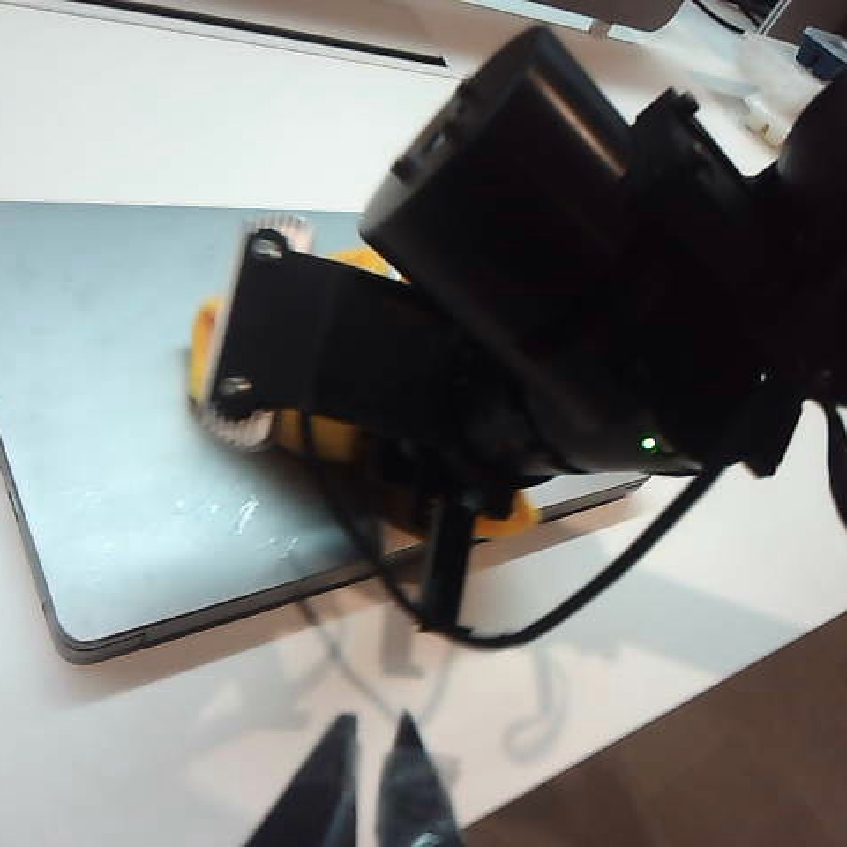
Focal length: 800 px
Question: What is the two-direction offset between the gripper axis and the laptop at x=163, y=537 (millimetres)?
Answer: left by 105 millimetres, then down by 109 millimetres

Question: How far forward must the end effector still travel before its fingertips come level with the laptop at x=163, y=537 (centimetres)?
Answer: approx. 18.5 centimetres

